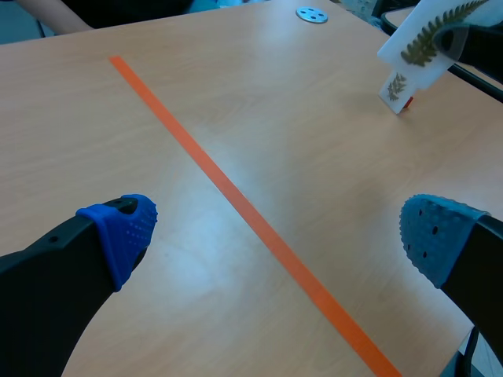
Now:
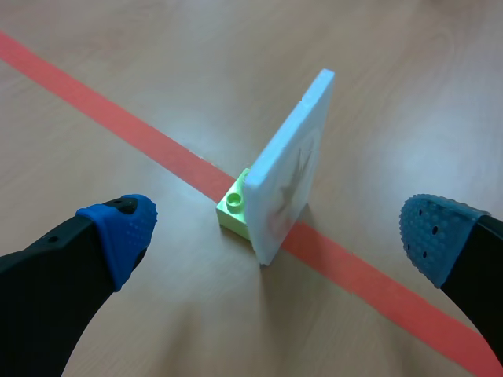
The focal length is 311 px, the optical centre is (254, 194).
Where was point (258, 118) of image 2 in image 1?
[278, 181]
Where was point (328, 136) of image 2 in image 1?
[312, 202]
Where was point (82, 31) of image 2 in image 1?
[197, 105]
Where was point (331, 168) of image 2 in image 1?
[308, 219]
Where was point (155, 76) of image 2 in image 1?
[230, 142]
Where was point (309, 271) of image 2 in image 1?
[279, 263]
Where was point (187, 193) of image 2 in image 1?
[230, 207]
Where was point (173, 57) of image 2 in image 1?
[243, 134]
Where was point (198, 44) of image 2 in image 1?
[258, 131]
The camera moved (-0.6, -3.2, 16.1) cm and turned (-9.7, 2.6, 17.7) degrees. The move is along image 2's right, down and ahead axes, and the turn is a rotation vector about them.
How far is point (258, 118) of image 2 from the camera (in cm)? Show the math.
Same point in image 1: (278, 181)
Lens distortion: small
Without the rotation = (278, 181) rotated by (9.7, -2.6, -17.7) degrees = (251, 124)
Shift in x = 251 - 258 = -7 px, too small to triangulate
Depth by eye ≈ 21.0 cm
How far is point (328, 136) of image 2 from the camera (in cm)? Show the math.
Same point in image 1: (312, 202)
Lens distortion: small
Without the rotation = (312, 202) rotated by (9.7, -2.6, -17.7) degrees = (290, 134)
Shift in x = 290 - 328 = -38 px
Pixels from centre = 290 - 254 = 36 px
Depth = (focal length * move right - pixels from centre * move ahead) / shift = (311 * (-0.6) - 36 * 16.1) / (-38) = (-186.6 - 579.6) / (-38) = -766.2 / (-38) = 20.2 cm
